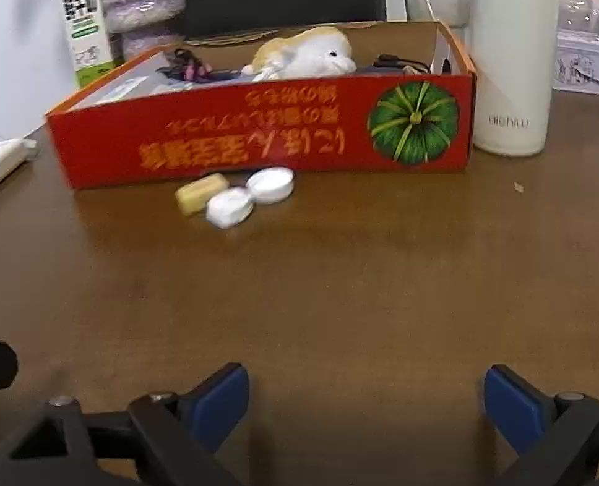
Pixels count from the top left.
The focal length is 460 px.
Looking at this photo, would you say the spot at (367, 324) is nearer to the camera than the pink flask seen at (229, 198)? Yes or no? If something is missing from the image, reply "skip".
skip
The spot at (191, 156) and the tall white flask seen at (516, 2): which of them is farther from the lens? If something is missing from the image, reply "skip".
spot at (191, 156)
